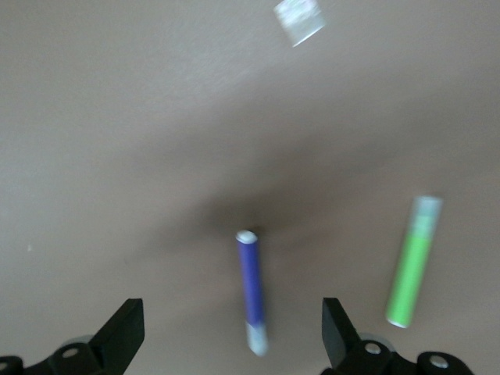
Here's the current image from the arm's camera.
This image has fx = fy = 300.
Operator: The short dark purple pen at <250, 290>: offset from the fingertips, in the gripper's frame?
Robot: right 0.3 in, down 1.6 in and forward 4.6 in
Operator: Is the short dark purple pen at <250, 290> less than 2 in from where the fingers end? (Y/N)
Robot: N
